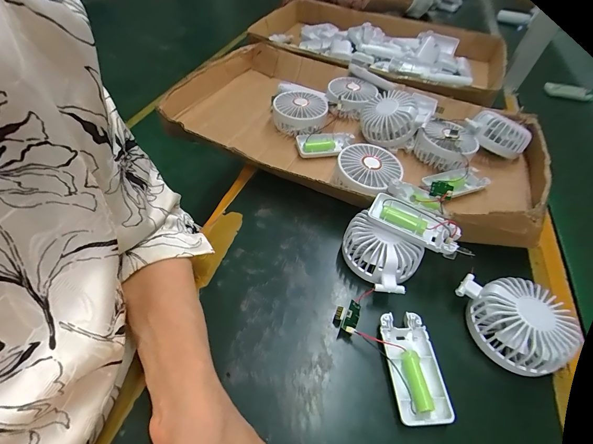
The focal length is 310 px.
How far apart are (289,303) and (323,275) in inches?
2.02

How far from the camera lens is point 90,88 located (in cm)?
17.9

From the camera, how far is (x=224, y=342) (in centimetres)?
29.7

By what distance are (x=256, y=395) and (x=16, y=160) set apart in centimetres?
23.6

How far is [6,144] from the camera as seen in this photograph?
0.497ft

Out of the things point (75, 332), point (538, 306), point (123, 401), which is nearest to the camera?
point (75, 332)

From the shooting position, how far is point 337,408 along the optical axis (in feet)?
0.877

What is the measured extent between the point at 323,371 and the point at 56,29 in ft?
0.995

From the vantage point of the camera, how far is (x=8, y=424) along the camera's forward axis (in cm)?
16.3

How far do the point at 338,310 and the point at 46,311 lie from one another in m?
0.232

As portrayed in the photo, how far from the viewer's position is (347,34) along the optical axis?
2.282 ft

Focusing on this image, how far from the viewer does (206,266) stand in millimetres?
352

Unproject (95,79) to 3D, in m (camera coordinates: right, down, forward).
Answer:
(-0.114, -0.081, 0.179)

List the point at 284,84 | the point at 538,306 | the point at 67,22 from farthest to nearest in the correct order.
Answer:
the point at 284,84
the point at 538,306
the point at 67,22

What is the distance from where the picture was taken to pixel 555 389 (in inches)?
11.41

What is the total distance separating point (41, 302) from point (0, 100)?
107 mm

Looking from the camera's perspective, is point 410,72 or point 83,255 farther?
point 410,72

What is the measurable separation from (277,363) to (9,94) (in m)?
0.262

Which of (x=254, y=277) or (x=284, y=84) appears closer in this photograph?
(x=254, y=277)

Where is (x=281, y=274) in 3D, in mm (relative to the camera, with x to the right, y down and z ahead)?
(-17, 58, 348)

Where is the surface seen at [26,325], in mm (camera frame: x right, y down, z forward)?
(-148, 57, 172)

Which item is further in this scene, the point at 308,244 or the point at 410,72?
the point at 410,72

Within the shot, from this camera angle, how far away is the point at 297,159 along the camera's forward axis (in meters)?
0.477
